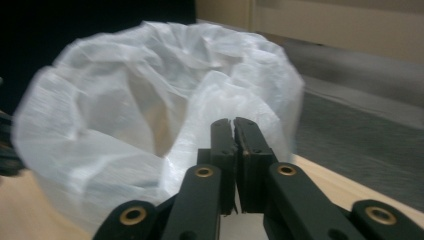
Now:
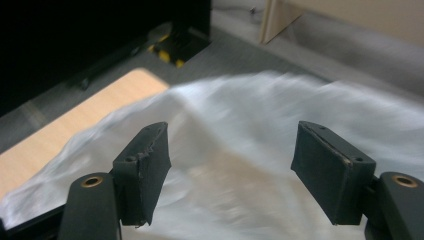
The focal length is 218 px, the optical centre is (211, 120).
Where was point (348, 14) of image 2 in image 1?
[315, 36]
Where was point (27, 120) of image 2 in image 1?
hidden
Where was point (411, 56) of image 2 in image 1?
[383, 69]
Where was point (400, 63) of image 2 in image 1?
[374, 75]
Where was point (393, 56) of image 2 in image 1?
[367, 70]
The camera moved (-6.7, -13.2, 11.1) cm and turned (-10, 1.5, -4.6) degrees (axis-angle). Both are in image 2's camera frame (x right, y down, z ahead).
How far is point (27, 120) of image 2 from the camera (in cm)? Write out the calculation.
Same point in image 1: hidden, so can't triangulate
Depth by eye: about 120.3 cm
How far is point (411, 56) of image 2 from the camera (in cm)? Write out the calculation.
Same point in image 1: (383, 69)
Lens distortion: small
Without the rotation = (383, 69) rotated by (10, -1.5, 4.6) degrees = (388, 43)
Disparity in x = 388 - 411 = -23 px
Pixels from centre = 388 - 211 = 177 px
Depth = (focal length * move right - pixels from centre * move ahead) / disparity = (218 * (-6.7) - 177 * 11.1) / (-23) = (-1460.6 - 1964.7) / (-23) = -3425.3 / (-23) = 148.9 cm
